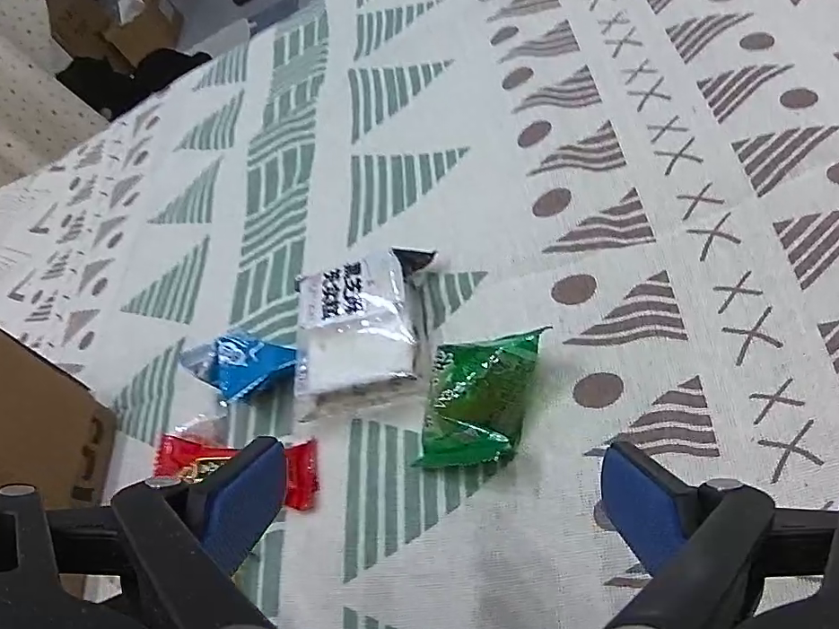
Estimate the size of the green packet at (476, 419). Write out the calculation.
True span ≈ 4.3 cm
Edge pixels: (468, 467), (490, 341)
Span in pixels = √((490 − 468)² + (467 − 341)²) = 128 px
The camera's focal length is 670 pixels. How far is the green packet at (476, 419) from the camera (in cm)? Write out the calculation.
Distance from the camera = focal length × true span ÷ span in pixels = 670 × 4.3 ÷ 128 = 22.5 cm
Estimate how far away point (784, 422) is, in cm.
19.2
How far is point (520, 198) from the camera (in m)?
0.300
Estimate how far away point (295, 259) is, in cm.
35.4
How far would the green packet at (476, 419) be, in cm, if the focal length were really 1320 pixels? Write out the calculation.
Distance from the camera = focal length × true span ÷ span in pixels = 1320 × 4.3 ÷ 128 = 44.3 cm
